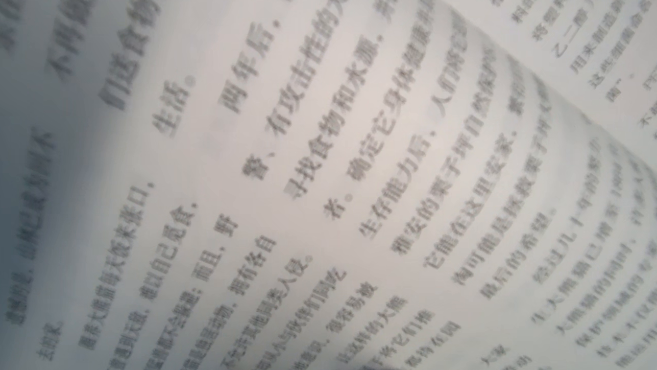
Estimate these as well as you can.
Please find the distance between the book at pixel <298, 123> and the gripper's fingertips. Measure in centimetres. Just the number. 6.6
